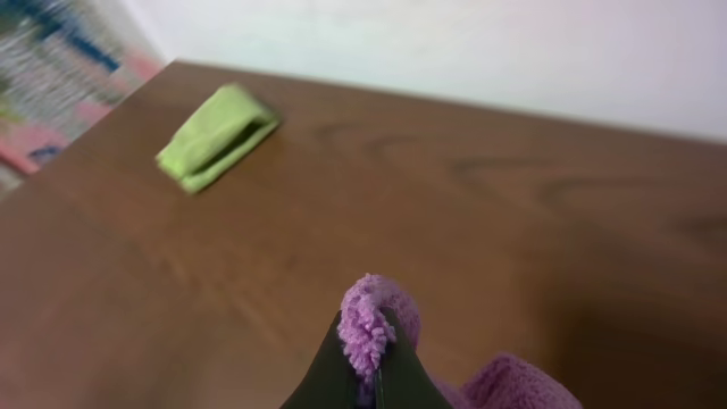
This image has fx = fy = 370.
object width the cloth at pixel <231, 124>: 156 millimetres
